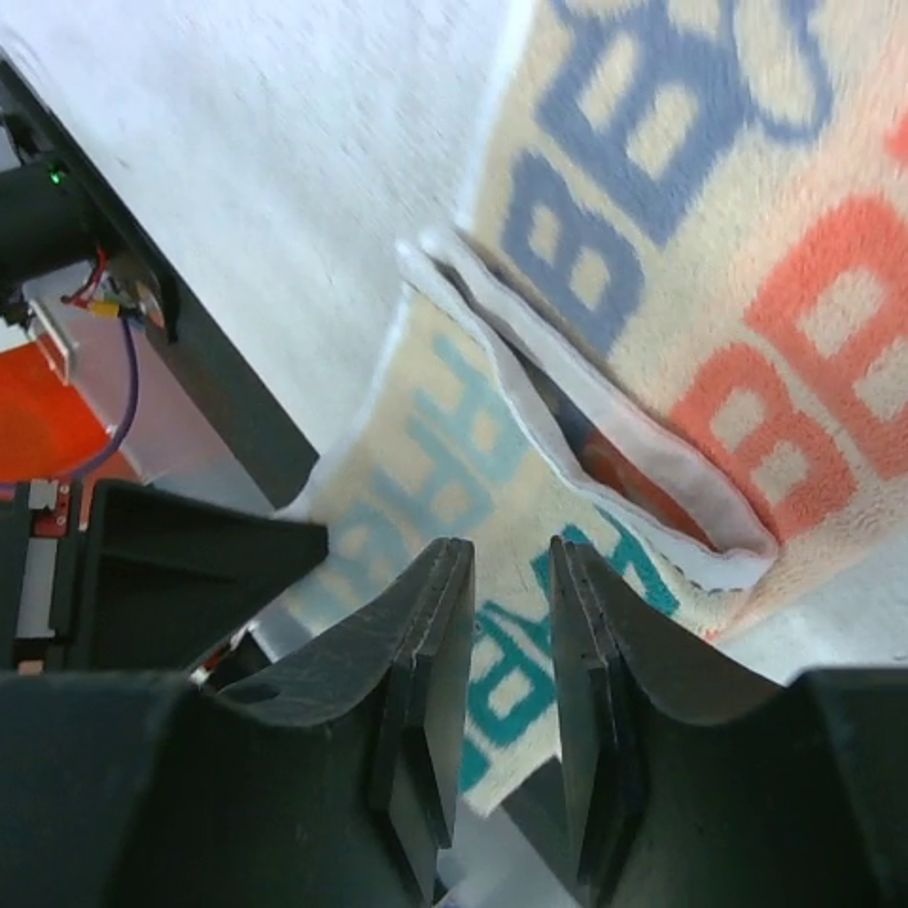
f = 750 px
Operator: which way to nudge the arm for the towel at pixel (857, 322), left or right
Robot: To bring the tool in line with the towel at pixel (857, 322), nudge it right.
